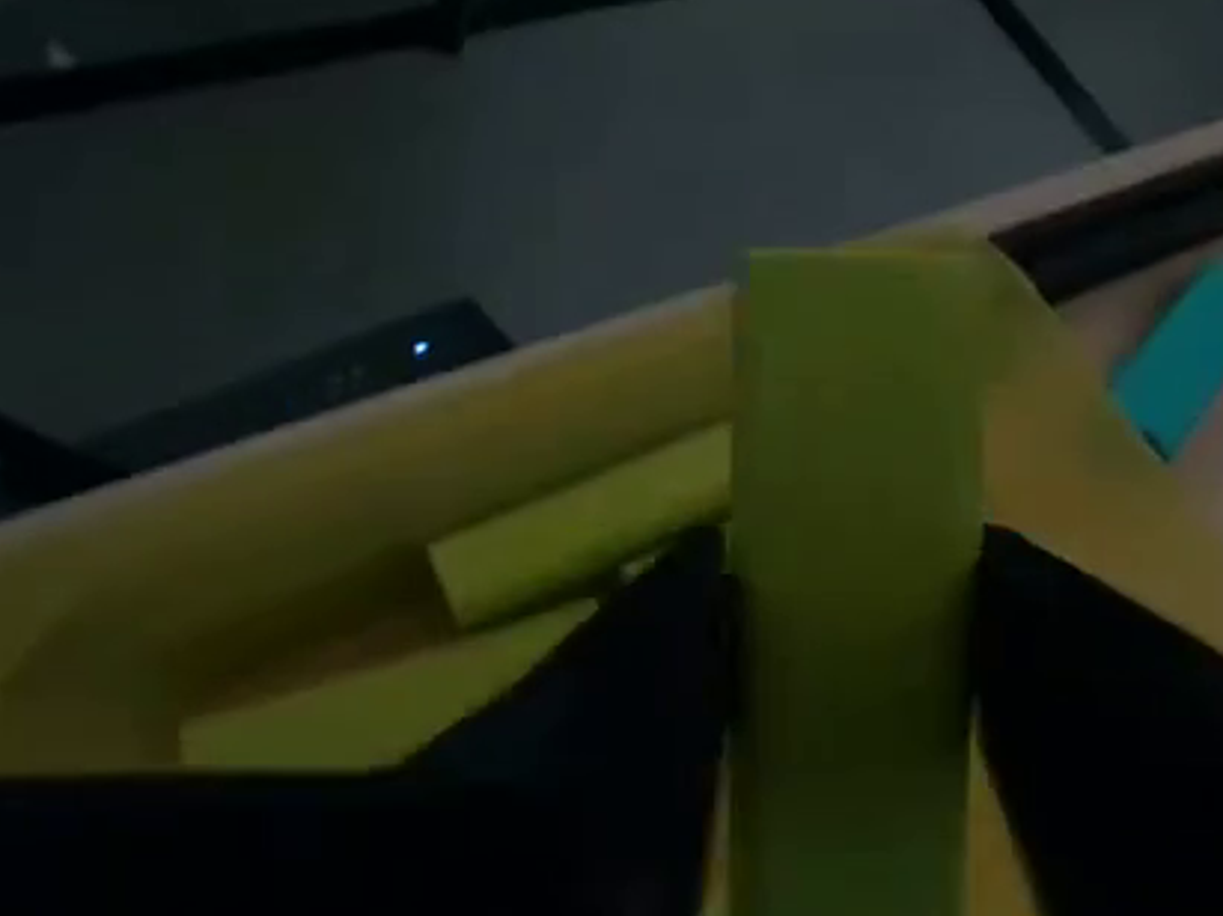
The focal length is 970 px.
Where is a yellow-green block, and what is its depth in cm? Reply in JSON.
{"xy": [858, 319], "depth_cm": 9.6}
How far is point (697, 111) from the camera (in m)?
1.46
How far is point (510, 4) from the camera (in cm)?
148.7
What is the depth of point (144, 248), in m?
1.15
